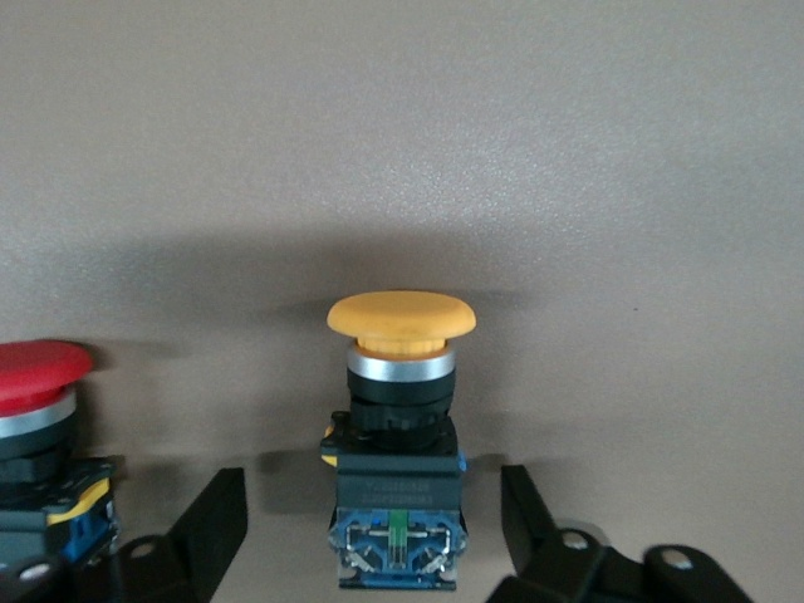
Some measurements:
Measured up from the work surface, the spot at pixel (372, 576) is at 2.6cm.
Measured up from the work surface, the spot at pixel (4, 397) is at 2.8cm.
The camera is 14.8cm above the work surface.
